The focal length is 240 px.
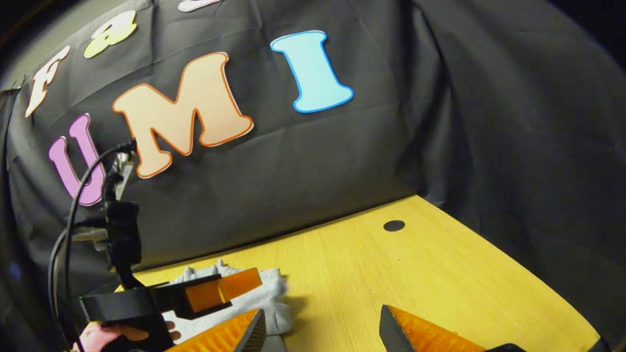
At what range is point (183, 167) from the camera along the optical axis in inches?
23.50

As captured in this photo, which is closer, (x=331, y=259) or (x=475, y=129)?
(x=331, y=259)

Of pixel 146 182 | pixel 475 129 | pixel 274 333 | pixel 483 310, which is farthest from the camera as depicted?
pixel 475 129

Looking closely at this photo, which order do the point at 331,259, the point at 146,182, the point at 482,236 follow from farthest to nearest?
the point at 482,236
the point at 146,182
the point at 331,259

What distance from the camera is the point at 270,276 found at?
1.432ft

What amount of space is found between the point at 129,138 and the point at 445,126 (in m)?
0.990

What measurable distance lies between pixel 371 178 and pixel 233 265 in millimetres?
476

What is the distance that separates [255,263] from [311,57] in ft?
2.221

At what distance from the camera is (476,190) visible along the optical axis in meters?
0.730

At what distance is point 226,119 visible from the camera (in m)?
0.609

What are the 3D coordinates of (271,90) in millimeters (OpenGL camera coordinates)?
(-115, 279, -629)

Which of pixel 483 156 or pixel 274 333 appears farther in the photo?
pixel 483 156

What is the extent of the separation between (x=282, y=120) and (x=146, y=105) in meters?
0.416

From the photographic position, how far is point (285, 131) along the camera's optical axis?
0.640 metres

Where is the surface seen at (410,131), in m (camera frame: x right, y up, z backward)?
(0.293, 0.165, -0.674)

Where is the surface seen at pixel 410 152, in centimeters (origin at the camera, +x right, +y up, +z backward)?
(29.8, 9.1, -68.4)

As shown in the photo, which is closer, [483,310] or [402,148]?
[483,310]

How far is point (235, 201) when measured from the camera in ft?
2.067

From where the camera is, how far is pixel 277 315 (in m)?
0.306

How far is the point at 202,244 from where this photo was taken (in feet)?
2.079

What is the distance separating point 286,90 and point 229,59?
0.696ft

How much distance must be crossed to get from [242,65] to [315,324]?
0.736m

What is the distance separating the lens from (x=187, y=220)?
24.22 inches
